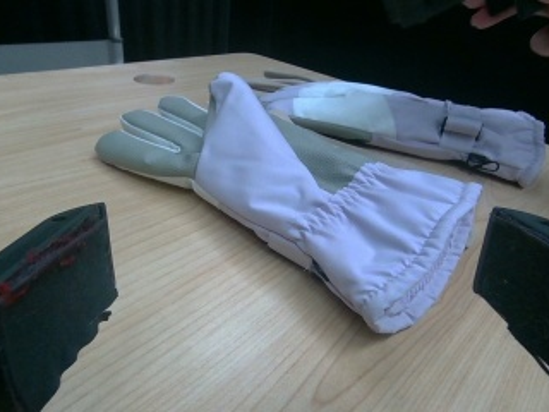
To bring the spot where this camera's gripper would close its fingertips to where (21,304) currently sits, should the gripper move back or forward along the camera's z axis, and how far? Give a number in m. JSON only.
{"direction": "back", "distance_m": 0.058}

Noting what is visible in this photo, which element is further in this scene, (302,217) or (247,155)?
(247,155)

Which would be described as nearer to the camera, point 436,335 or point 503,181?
point 436,335

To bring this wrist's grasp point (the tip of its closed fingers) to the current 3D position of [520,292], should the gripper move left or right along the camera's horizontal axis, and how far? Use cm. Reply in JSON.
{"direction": "right", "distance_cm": 4.6}

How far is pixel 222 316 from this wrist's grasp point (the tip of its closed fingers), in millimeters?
71

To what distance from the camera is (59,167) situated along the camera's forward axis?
0.830 ft

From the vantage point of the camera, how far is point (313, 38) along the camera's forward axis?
74.5cm

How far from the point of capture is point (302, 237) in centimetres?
18.1

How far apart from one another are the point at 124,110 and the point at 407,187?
0.921ft

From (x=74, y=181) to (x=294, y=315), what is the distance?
0.561ft

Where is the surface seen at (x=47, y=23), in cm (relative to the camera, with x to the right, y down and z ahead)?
(-55.2, -44.3, 87.4)

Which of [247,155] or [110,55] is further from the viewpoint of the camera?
[110,55]

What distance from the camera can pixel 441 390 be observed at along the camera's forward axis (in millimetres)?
148

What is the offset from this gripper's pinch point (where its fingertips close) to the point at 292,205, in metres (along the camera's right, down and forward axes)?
(0.004, -0.008, 0.081)

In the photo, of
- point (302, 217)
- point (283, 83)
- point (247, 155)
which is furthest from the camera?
point (283, 83)

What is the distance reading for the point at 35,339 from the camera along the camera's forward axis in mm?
59

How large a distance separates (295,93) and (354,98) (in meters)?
0.057

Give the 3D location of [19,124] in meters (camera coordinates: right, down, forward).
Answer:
(-0.215, -0.069, 0.303)

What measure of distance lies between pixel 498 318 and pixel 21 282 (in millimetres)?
202

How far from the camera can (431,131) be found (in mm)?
324

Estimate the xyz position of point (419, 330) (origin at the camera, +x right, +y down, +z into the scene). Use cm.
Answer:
(6.6, 5.7, 17.3)

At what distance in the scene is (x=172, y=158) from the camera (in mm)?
235

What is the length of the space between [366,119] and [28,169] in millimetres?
267

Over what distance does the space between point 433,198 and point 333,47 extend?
23.61 inches

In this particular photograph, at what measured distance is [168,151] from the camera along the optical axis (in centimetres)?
23.9

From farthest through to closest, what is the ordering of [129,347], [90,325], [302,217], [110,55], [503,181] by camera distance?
[110,55] → [503,181] → [302,217] → [129,347] → [90,325]

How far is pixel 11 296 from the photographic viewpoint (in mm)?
53
